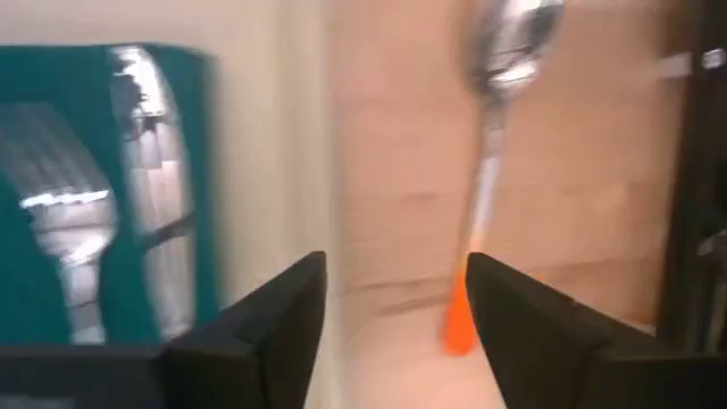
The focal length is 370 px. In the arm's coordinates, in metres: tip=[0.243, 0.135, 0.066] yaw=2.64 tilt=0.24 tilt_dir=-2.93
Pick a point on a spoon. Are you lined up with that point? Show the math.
Spoon: pixel (514, 34)
Spot straight below the gripper: (356, 210)
Error right in the picture ≈ 0.076 m
Error up in the picture ≈ 0.084 m
Picture right, in the arm's axes = (cos(yaw), sin(yaw)) = (cos(2.64), sin(2.64)) = (-0.877, 0.481)
Picture up, in the arm's axes = (-sin(yaw), cos(yaw)) = (-0.481, -0.877)
Move = error right × picture right + error up × picture up = 0.076 × (-0.877, 0.481) + 0.084 × (-0.481, -0.877) = (-0.107, -0.037) m
Goal = tip + move = (0.243, 0.135) + (-0.107, -0.037) = (0.136, 0.098) m
Distance to move = √((-0.107)² + (-0.037)²) = 0.113 m
Lined up (within 0.02 m)? 0.113 ≥ 0.02, so no
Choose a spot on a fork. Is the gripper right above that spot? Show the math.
Fork: pixel (49, 168)
Spot straight below the gripper: (356, 210)
Error right in the picture ≈ -0.129 m
Error up in the picture ≈ 0.024 m
Picture right, in the arm's axes = (cos(yaw), sin(yaw)) = (cos(2.64), sin(2.64)) = (-0.877, 0.481)
Picture up, in the arm's axes = (-sin(yaw), cos(yaw)) = (-0.481, -0.877)
Move = error right × picture right + error up × picture up = -0.129 × (-0.877, 0.481) + 0.024 × (-0.481, -0.877) = (0.102, -0.083) m
Goal = tip + move = (0.243, 0.135) + (0.102, -0.083) = (0.345, 0.052) m
Distance to move = √(0.102² + (-0.083)²) = 0.132 m
Lined up (within 0.02 m)? 0.132 ≥ 0.02, so no
